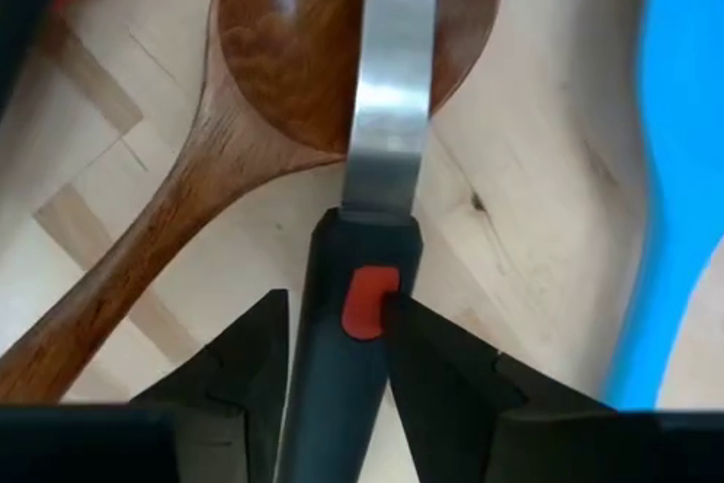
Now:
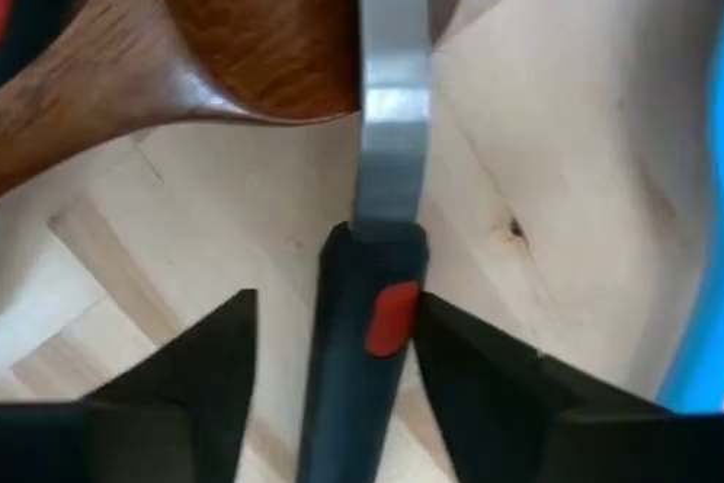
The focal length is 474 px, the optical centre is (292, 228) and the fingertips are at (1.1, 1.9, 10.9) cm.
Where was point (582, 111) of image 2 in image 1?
[531, 96]
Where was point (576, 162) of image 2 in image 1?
[527, 139]
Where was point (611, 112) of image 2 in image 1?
[555, 92]
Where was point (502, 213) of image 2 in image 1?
[464, 189]
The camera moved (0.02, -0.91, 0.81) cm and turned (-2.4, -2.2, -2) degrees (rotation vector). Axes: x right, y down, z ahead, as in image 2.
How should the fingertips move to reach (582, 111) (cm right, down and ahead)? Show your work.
In image 1: (531, 96)
Lens distortion: small
With the camera's turn undone = (531, 96) rotated by (2.4, 2.2, 2) degrees = (562, 80)
Shift in y = 80 - 111 = -31 px
Pixels from centre = 80 - 228 = -148 px
Depth = (focal length × move down - pixels from centre × move ahead) / shift = (474 × (-0.91) - (-148) × 0.81) / (-31) = (-431.34 - (-119.88)) / (-31) = -311.46 / (-31) = 10.0 cm
Right of the camera = (x - centre x) × depth / focal length = (582 - 292) × 10.0 / 474 = 6.1 cm
Down from the camera = (y - centre y) × depth / focal length = (111 - 228) × 10.0 / 474 = -2.5 cm
Offset = (right, down, depth) - fingertips = (6.1, -2.5, 10.0) - (1.1, 1.9, 10.9) = (5.0, -4.4, -0.9) cm
Is that point where the fingertips would close? no
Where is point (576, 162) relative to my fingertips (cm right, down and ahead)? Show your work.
In image 1: (527, 139)
Lens distortion: small
With the camera's turn undone = (527, 139) rotated by (2.4, 2.2, 2) degrees = (556, 125)
Shift in y = 125 - 162 = -37 px
Pixels from centre = 125 - 228 = -103 px
Depth = (focal length × move down - pixels from centre × move ahead) / shift = (474 × (-0.91) - (-103) × 0.81) / (-37) = (-431.34 - (-83.43)) / (-37) = -347.91 / (-37) = 9.4 cm
Right of the camera = (x - centre x) × depth / focal length = (576 - 292) × 9.4 / 474 = 5.6 cm
Down from the camera = (y - centre y) × depth / focal length = (162 - 228) × 9.4 / 474 = -1.3 cm
Offset = (right, down, depth) - fingertips = (5.6, -1.3, 9.4) - (1.1, 1.9, 10.9) = (4.5, -3.2, -1.5) cm
Is that point where the fingertips would close? no
